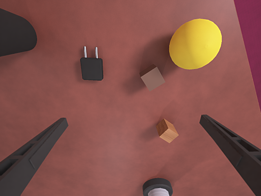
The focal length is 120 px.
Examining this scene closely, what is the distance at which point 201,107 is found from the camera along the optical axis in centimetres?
25.3

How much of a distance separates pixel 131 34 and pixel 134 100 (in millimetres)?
121

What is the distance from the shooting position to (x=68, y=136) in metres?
0.281

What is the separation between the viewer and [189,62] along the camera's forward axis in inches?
6.27

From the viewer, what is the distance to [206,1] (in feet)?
0.584

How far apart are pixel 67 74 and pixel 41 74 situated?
0.048 m

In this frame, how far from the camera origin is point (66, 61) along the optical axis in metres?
0.211

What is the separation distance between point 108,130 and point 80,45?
18.5cm

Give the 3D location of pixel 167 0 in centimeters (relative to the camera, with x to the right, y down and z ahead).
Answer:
(5.6, -14.7, 17.7)

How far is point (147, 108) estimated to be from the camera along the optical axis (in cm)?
25.3

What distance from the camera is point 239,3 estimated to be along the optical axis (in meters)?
0.895

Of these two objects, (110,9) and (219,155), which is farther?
(219,155)

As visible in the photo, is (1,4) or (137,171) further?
(137,171)

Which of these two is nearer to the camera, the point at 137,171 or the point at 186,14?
the point at 186,14

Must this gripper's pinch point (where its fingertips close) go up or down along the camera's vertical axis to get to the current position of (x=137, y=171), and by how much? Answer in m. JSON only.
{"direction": "down", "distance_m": 0.194}

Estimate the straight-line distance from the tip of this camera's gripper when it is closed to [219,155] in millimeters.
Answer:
351

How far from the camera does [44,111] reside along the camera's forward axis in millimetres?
253

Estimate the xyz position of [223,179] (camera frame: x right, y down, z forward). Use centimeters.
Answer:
(28.2, 24.7, 35.6)

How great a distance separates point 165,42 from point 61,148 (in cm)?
33.8

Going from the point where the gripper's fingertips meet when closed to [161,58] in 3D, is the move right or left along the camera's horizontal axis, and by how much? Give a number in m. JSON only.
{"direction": "right", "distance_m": 0.053}

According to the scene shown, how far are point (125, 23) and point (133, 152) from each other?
285 mm

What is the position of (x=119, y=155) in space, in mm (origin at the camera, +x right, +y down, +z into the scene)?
(-27, 151, 310)

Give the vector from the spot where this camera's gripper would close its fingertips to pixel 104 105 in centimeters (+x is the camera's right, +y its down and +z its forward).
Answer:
(-5.7, -0.2, 15.4)

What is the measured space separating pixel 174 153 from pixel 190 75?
0.207m

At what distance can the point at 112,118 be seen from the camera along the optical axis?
263 millimetres
